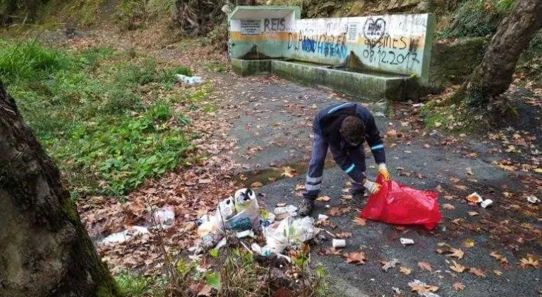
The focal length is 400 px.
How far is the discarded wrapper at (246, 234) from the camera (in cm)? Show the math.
Opposite edges: (235, 234), (254, 233)
Real size ≈ 18.8 cm
Size in pixels = √((254 − 235)² + (234 − 233)²) = 19 px
Depth = focal length × real size / size in pixels = 400 × 18.8 / 19 = 395.8 cm
